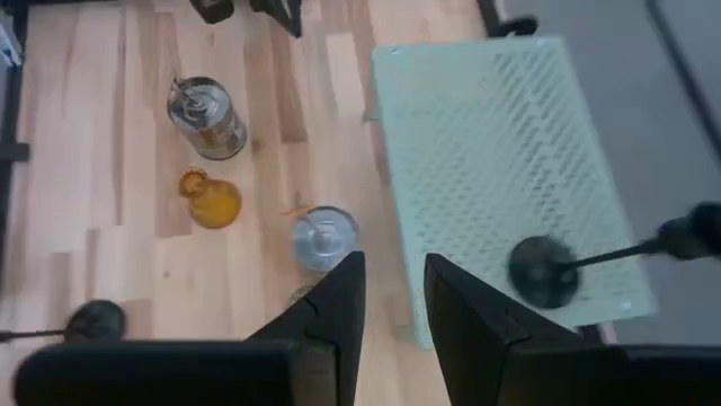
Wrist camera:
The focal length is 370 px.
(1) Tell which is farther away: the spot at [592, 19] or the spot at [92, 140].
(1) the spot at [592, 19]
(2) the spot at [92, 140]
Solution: 1
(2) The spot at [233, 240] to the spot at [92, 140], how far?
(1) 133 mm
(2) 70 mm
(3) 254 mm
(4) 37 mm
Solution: 3
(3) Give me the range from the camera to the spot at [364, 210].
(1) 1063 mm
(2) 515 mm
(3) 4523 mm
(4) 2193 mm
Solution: 2
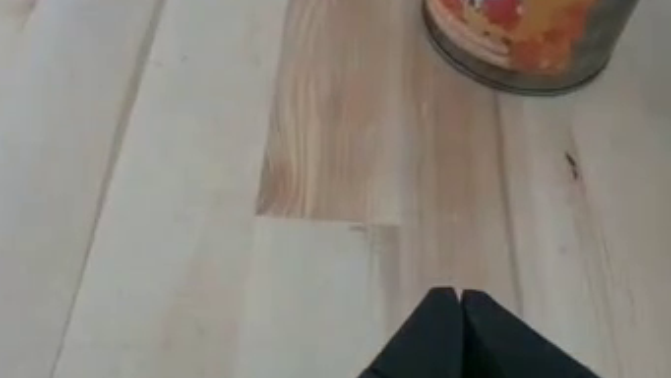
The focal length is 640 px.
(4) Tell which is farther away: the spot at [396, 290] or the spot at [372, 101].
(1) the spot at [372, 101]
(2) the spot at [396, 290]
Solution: 1
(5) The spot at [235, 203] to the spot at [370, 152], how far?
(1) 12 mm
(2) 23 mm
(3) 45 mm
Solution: 3
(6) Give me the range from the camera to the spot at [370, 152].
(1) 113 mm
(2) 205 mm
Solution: 2
